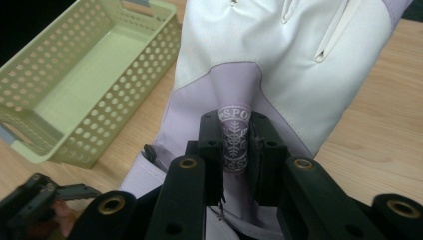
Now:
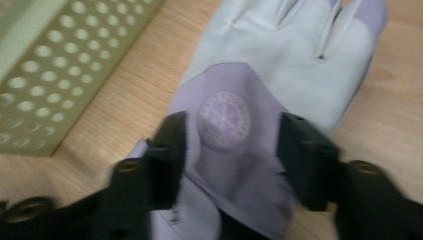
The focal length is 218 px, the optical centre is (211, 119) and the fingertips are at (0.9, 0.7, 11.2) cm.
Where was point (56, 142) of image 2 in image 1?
[94, 159]
